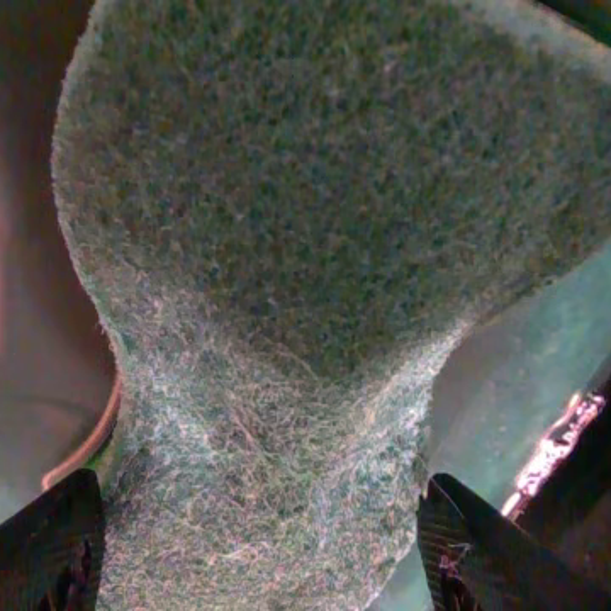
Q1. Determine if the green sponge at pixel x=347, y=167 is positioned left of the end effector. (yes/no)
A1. no

